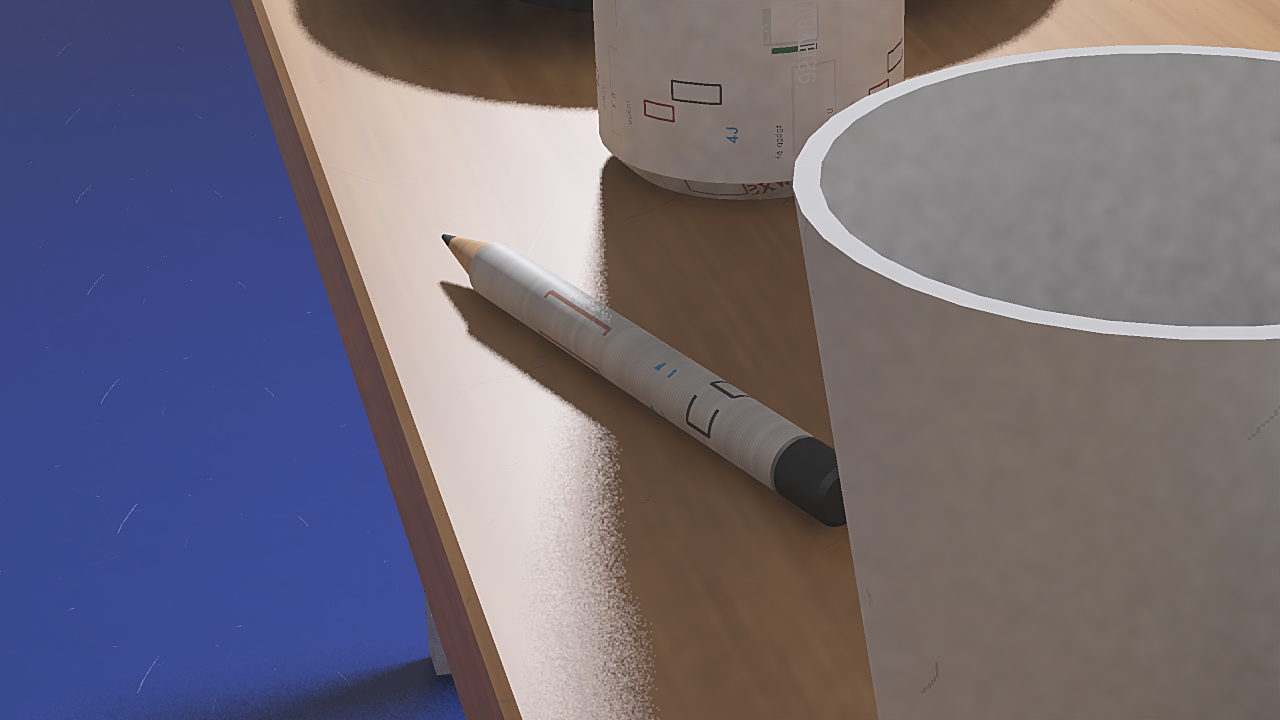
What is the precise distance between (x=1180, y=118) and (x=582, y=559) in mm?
127

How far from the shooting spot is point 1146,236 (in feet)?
1.107

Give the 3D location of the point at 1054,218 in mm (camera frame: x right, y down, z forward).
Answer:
(52, -18, 336)

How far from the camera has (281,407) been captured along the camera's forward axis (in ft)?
8.326

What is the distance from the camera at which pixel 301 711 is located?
6.764 feet

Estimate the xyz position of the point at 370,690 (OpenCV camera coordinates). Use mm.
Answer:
(-212, 260, 2085)

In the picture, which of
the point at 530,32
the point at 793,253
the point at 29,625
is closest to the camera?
the point at 793,253

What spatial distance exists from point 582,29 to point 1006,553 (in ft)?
1.244

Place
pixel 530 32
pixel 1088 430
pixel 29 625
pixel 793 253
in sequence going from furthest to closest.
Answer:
pixel 29 625 > pixel 530 32 > pixel 793 253 > pixel 1088 430

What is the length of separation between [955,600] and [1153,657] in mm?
22

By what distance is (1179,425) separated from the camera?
262 millimetres

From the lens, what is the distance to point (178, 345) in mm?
2672

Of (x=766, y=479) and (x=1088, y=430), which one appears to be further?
(x=766, y=479)

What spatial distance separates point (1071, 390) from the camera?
0.264 metres

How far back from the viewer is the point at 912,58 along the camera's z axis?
61.3cm

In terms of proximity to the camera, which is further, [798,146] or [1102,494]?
[798,146]

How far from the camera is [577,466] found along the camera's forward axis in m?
0.440

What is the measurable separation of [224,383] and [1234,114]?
7.580 feet

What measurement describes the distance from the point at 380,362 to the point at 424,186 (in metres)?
0.080

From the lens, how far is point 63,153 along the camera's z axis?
10.399 ft

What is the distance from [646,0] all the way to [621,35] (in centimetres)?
1.2

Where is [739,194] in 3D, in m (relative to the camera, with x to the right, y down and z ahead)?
(0.020, -0.034, 0.538)
